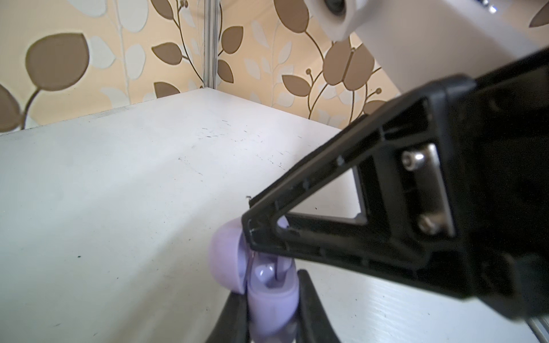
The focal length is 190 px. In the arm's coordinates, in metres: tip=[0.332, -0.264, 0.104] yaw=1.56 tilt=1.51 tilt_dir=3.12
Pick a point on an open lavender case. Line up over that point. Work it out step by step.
Open lavender case: pixel (229, 261)
Going straight down, the gripper lands at: (272, 281)
Offset right in the image ≈ -0.021 m
Offset up in the image ≈ -0.008 m (measured in the arm's xy plane; from this camera angle, the point appears above the landing spot)
Image right, in the arm's axes = (cos(yaw), sin(yaw)) = (cos(1.56), sin(1.56)) = (0.011, 1.000)
Image up, in the arm's axes = (-sin(yaw), cos(yaw)) = (-1.000, 0.011)
Move = offset right · image right + offset up · image up = -0.021 · (0.011, 1.000) + (-0.008) · (-1.000, 0.011) = (0.008, -0.021) m
Target = tip + move = (0.332, -0.264) + (0.008, -0.021) = (0.340, -0.285) m
Length of the move = √(0.008² + (-0.021)²) = 0.022 m
Lined up to begin with (within 0.02 m)? 0.022 ≥ 0.02, so no
